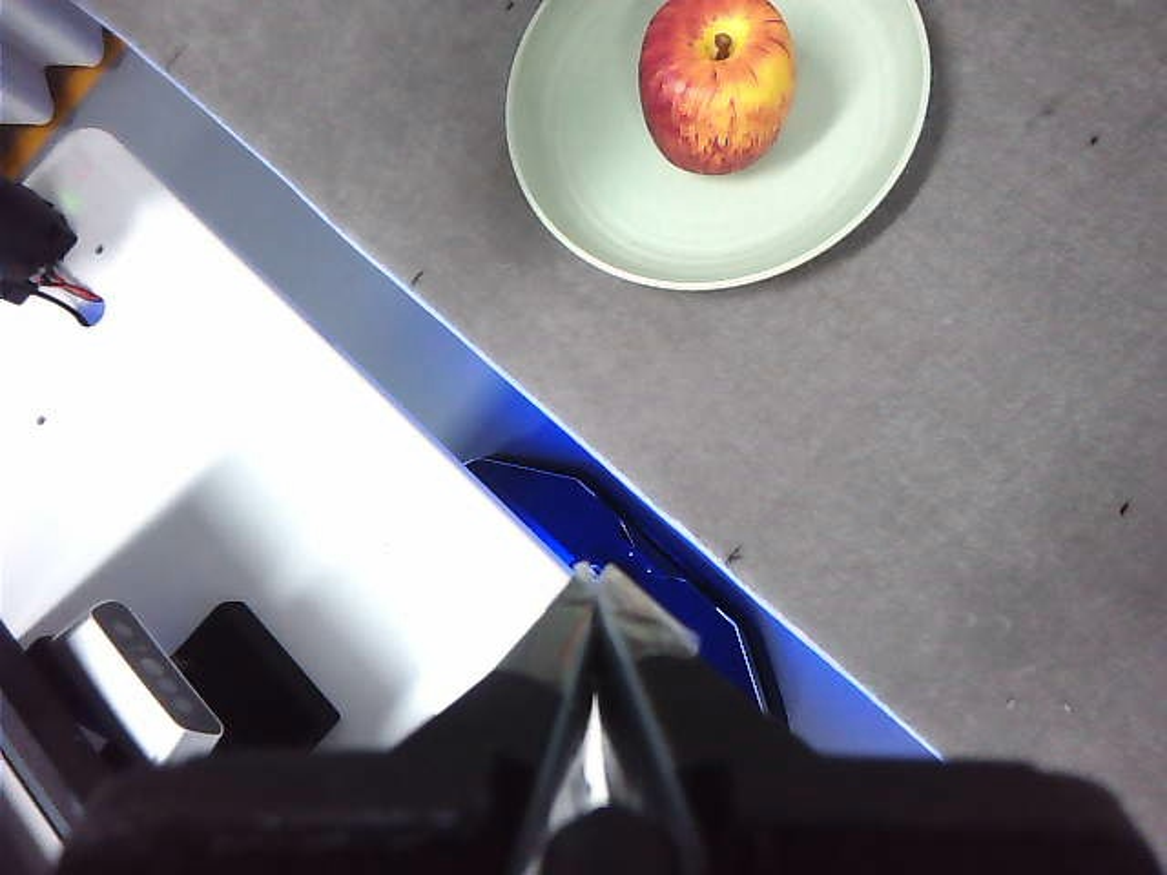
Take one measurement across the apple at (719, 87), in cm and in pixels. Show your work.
True size ≈ 6.7 cm
Edge pixels: (640, 87), (794, 87)
Size in pixels = 794 - 640 = 154 px
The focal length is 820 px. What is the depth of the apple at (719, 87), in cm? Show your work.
Depth = focal length × true size / size in pixels = 820 × 6.7 / 154 = 35.7 cm
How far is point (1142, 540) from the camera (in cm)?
34.5
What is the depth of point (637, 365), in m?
0.407
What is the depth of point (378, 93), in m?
0.465
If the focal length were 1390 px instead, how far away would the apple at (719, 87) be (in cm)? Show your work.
Depth = focal length × true size / size in pixels = 1390 × 6.7 / 154 = 60.5 cm
